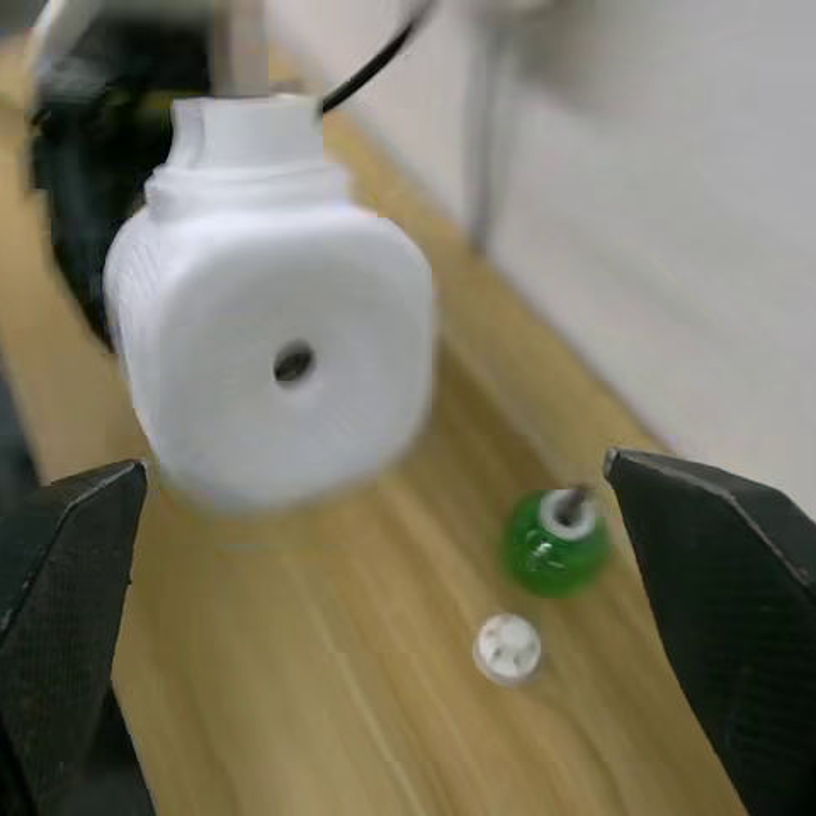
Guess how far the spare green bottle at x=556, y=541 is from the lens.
approximately 28.5 centimeters

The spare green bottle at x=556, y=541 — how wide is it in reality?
approximately 4.7 centimeters

